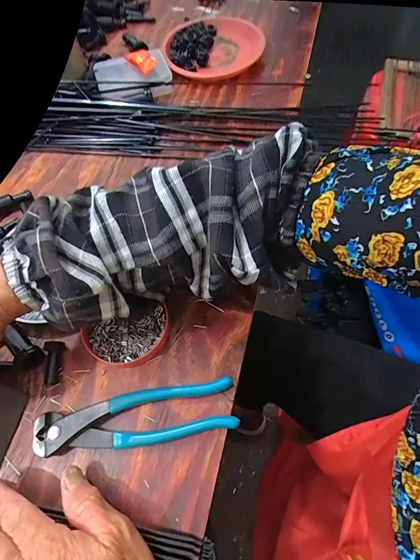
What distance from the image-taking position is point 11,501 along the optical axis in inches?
8.99

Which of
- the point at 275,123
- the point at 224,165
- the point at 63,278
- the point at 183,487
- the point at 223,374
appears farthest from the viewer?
the point at 275,123

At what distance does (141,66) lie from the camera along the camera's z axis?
1.493 ft

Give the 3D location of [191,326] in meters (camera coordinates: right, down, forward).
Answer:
(-0.018, 0.044, 0.316)

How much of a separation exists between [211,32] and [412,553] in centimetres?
64.9

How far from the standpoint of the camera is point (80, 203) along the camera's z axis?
0.233m

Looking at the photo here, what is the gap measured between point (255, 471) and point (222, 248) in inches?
35.46

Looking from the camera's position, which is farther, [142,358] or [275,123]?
[275,123]

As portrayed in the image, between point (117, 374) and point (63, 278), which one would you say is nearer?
point (63, 278)

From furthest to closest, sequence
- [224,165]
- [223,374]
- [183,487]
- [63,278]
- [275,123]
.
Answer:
1. [275,123]
2. [223,374]
3. [183,487]
4. [224,165]
5. [63,278]

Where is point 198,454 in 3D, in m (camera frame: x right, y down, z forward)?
(-0.009, 0.141, 0.267)

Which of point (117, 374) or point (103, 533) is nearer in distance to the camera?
point (103, 533)

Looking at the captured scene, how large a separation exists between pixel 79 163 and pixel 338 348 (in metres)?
0.423

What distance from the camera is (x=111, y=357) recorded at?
0.300m

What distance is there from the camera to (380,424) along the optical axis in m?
0.423

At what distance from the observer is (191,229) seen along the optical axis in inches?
8.84

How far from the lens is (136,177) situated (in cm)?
24.8

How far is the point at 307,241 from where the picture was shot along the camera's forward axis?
21.4 centimetres

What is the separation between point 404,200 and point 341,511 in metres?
0.477

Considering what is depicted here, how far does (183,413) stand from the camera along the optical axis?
28.2 centimetres

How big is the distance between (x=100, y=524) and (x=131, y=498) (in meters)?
0.040

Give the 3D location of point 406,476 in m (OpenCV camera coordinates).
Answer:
(0.142, 0.141, 0.239)

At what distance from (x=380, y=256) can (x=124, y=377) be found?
23.1 centimetres
